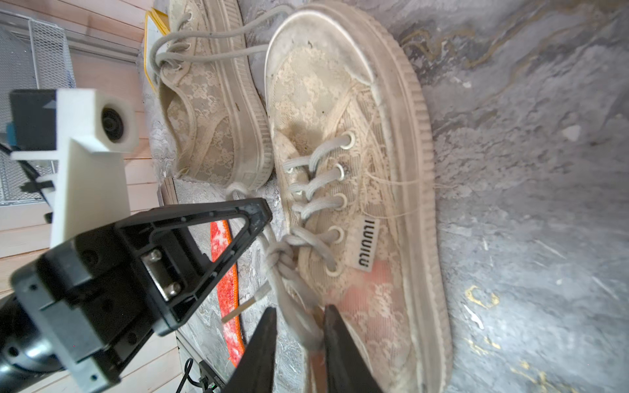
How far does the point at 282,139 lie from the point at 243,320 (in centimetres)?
29.3

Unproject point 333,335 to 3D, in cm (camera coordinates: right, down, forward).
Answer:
(1.1, 4.5, 7.5)

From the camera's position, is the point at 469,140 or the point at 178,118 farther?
the point at 178,118

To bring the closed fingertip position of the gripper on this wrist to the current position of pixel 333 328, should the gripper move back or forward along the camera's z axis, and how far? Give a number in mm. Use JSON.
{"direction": "back", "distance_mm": 17}

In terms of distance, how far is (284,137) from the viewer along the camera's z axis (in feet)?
0.504

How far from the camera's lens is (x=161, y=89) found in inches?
8.45

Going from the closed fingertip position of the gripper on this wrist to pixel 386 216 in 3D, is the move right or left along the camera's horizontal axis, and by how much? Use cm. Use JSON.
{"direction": "right", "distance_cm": 4.2}

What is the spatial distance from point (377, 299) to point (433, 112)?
105 mm

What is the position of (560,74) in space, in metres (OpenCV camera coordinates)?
(0.113, -0.049, 0.096)

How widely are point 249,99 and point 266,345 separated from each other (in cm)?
21.4

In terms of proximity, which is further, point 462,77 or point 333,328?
point 462,77

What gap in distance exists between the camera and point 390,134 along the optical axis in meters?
0.109

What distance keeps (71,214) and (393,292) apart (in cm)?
16.6

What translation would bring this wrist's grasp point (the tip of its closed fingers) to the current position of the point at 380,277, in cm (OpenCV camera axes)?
(3.8, -1.2, 1.3)

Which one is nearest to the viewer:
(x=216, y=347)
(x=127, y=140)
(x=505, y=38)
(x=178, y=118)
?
(x=505, y=38)

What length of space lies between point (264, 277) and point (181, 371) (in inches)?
24.94

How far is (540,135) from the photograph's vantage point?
0.102 metres

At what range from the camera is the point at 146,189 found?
0.614m

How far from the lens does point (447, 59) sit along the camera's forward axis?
12.3 cm

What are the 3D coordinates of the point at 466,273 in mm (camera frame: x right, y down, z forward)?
(98, 44, 130)

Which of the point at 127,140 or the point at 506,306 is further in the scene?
the point at 127,140

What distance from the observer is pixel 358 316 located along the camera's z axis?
0.105 m

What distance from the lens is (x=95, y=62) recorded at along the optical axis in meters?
0.553

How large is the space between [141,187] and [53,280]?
0.616 metres

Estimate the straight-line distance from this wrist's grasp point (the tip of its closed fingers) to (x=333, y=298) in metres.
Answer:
0.019

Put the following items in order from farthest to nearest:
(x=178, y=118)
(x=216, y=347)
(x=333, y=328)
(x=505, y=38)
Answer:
1. (x=216, y=347)
2. (x=178, y=118)
3. (x=505, y=38)
4. (x=333, y=328)

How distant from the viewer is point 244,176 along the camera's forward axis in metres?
0.220
